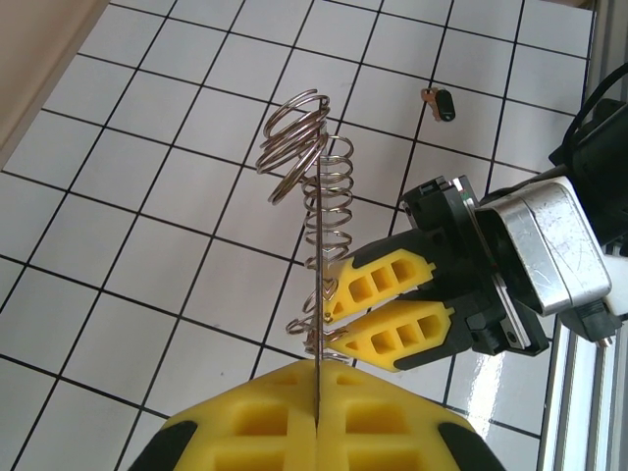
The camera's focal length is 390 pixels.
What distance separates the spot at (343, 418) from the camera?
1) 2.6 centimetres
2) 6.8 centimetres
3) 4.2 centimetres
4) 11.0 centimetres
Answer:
2) 6.8 centimetres
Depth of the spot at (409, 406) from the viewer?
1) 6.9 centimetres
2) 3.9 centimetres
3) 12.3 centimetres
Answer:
1) 6.9 centimetres
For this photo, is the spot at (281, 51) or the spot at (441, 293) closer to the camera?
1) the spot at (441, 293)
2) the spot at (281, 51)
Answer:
1) the spot at (441, 293)
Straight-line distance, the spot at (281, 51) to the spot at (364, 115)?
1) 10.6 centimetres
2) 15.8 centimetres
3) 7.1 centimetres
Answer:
2) 15.8 centimetres
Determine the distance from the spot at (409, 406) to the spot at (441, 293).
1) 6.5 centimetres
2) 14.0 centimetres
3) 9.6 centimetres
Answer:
2) 14.0 centimetres
